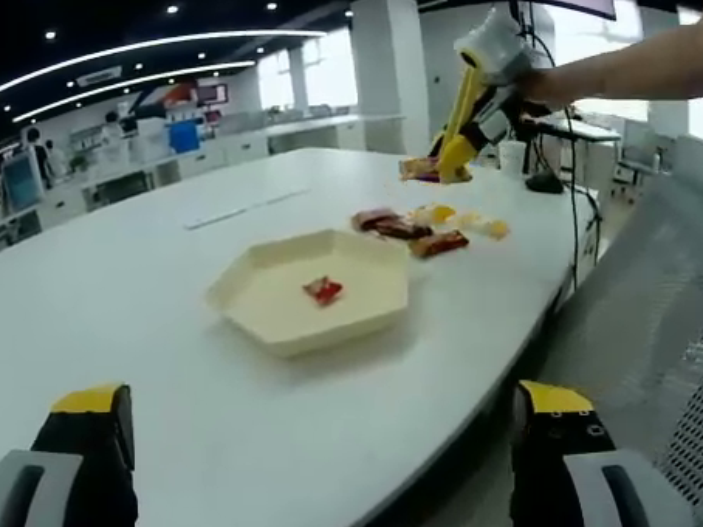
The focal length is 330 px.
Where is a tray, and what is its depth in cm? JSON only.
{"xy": [257, 295], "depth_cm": 35.9}
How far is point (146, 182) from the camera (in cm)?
297.4
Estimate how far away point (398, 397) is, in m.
0.22
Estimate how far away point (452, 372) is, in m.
0.23
